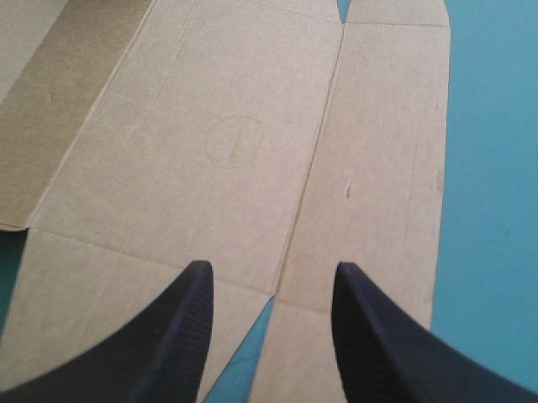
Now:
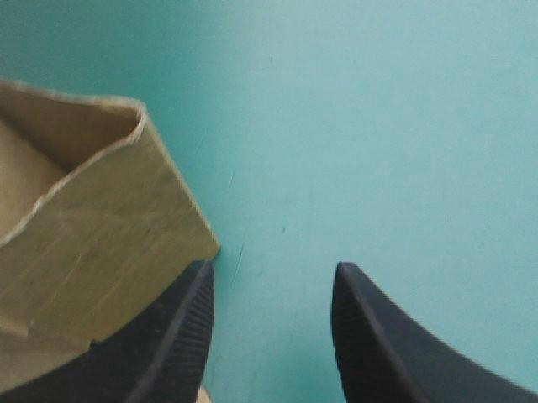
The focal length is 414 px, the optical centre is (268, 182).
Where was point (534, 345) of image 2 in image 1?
out of view
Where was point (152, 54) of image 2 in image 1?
out of view
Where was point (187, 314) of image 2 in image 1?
on the gripper
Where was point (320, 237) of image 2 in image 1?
[374, 129]
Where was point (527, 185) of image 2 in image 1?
out of view
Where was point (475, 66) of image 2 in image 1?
out of view
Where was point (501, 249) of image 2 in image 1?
out of view
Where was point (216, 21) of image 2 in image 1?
out of view
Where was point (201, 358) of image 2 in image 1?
on the gripper
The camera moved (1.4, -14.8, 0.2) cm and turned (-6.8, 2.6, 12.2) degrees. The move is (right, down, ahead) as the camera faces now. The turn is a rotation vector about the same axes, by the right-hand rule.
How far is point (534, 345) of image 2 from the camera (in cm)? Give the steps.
Same point in image 1: out of view, so can't triangulate
Depth: about 30.1 cm
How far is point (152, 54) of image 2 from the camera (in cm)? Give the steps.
Same point in image 1: out of view, so can't triangulate
Depth: about 43.0 cm
